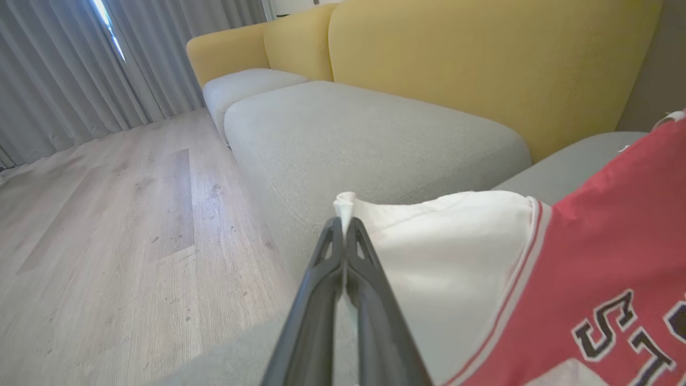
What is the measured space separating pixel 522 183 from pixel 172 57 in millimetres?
3327

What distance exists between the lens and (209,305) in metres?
0.725

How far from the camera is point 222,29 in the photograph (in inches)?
105.36

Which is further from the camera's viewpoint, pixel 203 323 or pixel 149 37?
pixel 149 37

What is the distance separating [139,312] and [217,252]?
0.270 meters

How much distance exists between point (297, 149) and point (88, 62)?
3.057m

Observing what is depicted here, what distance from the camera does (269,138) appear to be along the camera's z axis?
0.714m

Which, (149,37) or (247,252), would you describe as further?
(149,37)

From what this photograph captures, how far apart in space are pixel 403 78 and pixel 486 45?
325 mm

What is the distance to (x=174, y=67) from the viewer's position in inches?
103.92

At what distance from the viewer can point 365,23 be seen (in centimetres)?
98.0

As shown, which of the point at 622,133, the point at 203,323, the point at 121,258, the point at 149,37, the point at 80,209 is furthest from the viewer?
the point at 149,37

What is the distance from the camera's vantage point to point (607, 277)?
163 mm

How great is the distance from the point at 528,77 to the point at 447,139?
9.41 inches

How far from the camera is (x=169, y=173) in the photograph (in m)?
1.527

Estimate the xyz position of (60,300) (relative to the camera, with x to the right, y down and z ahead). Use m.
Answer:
(-0.940, 0.318, 0.819)

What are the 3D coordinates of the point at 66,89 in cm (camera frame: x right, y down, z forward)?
(-259.5, -109.0, 230.6)

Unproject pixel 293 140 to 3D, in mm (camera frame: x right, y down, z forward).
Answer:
(-122, -159, 647)

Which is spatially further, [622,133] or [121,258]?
[121,258]

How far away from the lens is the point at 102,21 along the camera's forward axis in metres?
2.225

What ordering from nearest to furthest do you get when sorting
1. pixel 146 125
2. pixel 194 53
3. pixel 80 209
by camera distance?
pixel 80 209
pixel 194 53
pixel 146 125

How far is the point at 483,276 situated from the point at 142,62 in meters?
3.448

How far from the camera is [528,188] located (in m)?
0.360
